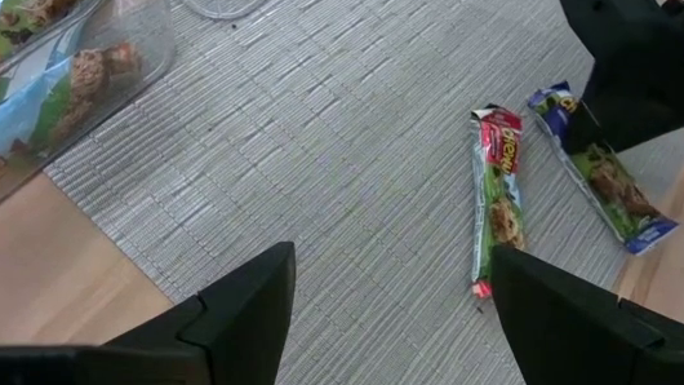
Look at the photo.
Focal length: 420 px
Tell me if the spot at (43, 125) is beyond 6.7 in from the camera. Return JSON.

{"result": true}

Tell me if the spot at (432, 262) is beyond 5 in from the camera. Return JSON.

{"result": true}

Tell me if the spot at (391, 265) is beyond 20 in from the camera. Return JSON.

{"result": false}

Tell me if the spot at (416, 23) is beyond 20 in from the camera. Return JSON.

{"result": false}

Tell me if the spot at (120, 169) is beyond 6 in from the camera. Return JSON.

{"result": true}

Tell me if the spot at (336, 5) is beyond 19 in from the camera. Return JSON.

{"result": false}

